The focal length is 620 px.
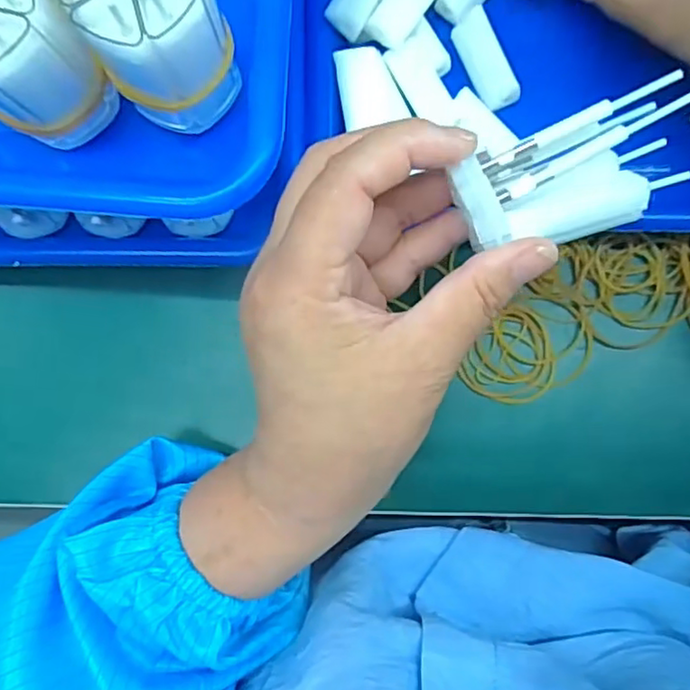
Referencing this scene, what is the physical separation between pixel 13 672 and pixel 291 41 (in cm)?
27.8

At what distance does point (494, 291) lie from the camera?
19.4cm

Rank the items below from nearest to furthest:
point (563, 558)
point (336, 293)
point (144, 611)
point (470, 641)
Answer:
1. point (336, 293)
2. point (144, 611)
3. point (470, 641)
4. point (563, 558)

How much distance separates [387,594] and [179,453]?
0.115 m

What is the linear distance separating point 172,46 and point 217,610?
0.190m

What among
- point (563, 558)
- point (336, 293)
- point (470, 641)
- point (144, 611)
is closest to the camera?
point (336, 293)

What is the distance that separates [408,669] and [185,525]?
0.101m

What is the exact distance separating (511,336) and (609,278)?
0.184 feet

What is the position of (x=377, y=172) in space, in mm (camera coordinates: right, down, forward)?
(10, -50, 182)

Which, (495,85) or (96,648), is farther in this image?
(495,85)

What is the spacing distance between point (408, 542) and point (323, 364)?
154 mm

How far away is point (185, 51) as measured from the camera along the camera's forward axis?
190 mm

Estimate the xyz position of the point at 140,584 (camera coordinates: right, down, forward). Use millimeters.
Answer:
(-73, 86, 224)

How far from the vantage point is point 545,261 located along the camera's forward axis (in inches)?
7.54

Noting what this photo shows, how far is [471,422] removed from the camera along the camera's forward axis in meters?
0.306

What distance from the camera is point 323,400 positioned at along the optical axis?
0.189m

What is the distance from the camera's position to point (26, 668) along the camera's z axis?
0.222 m

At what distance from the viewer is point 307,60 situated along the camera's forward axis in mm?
295

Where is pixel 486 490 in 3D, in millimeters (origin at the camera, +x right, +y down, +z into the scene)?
(72, 74, 308)

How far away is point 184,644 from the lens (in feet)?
0.744

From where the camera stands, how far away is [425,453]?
309 millimetres

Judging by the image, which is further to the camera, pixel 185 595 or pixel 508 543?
pixel 508 543
